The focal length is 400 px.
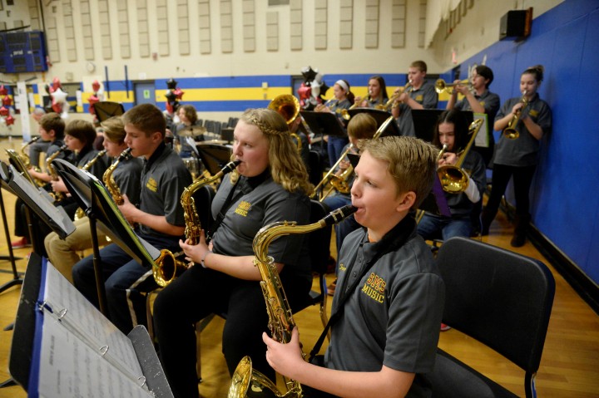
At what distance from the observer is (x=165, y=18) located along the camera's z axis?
42.8 feet

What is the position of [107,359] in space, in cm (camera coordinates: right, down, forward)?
(-54, 46, 113)

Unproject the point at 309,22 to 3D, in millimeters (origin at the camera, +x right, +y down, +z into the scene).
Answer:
(313, -5336, 11977)

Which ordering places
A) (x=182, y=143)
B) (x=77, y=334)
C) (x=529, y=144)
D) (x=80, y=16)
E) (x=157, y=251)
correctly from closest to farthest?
(x=77, y=334) < (x=157, y=251) < (x=529, y=144) < (x=182, y=143) < (x=80, y=16)

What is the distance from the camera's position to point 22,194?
2.18 metres

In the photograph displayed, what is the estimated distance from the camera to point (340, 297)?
60.7 inches

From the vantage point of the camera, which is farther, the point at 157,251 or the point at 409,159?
the point at 157,251

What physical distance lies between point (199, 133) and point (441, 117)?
547 centimetres

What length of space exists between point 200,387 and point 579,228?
3.56m

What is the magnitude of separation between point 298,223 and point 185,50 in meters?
12.6

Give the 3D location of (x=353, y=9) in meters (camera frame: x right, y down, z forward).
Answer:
(1.57, -5.56, 11.66)

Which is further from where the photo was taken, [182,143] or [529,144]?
[182,143]

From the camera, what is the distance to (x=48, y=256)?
347 centimetres

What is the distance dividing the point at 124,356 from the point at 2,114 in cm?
1046

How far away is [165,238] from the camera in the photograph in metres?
2.81

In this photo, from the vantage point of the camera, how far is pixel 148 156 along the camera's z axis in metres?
2.84

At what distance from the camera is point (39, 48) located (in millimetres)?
14445

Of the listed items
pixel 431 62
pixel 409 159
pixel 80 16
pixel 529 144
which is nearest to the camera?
pixel 409 159

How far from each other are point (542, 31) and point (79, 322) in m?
5.41

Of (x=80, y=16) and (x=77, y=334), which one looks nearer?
(x=77, y=334)

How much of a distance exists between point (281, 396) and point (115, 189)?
2.14 m

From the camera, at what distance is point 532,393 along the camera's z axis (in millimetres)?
1495

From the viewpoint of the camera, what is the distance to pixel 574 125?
3863 millimetres
